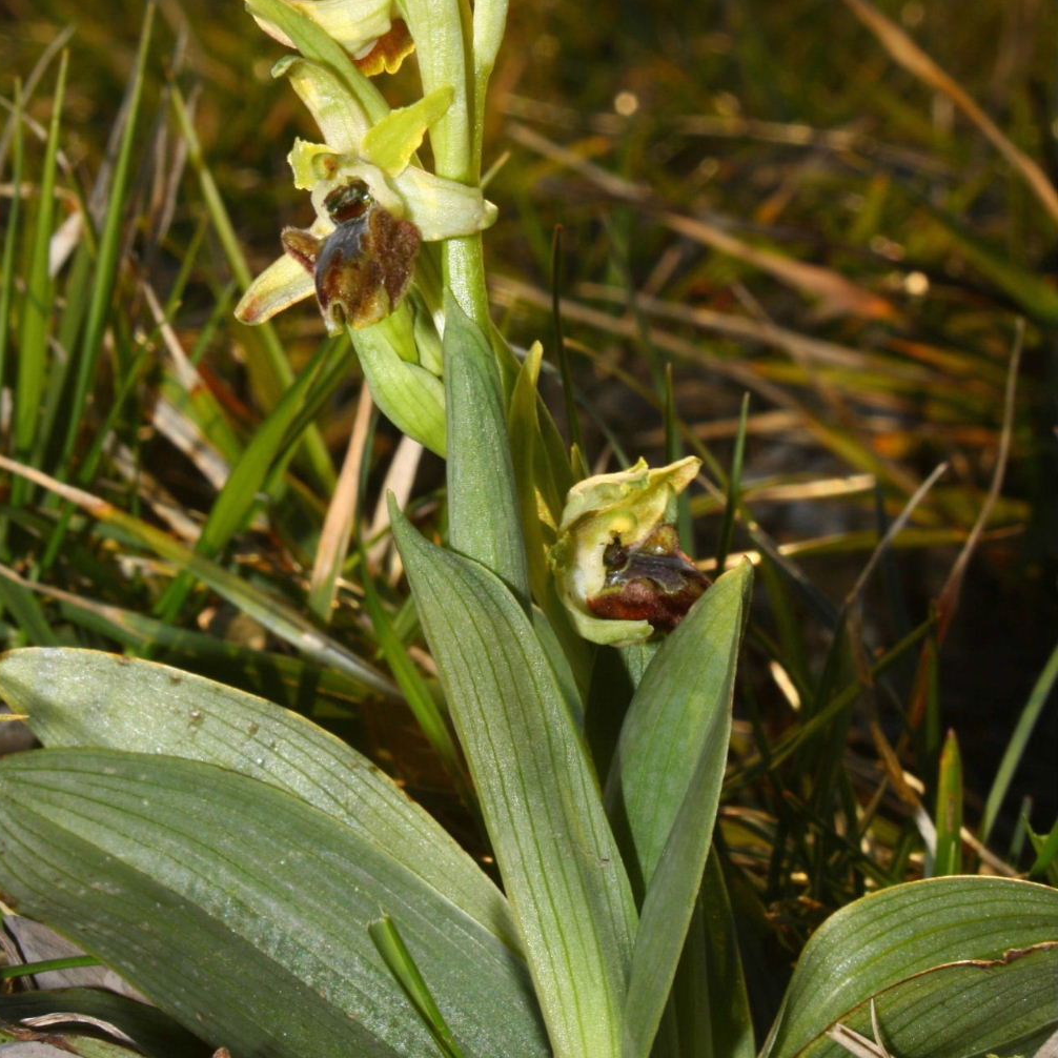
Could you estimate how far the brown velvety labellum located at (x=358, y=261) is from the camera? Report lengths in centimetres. approximately 17.3 cm
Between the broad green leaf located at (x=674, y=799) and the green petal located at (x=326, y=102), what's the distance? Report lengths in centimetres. approximately 6.4 cm
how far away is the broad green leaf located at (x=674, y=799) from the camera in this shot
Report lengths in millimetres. approximately 179 mm
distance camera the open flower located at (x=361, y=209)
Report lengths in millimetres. approximately 176 mm
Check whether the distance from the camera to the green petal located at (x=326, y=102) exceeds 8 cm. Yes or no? yes
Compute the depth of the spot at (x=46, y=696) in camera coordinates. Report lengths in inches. approximately 7.5 in
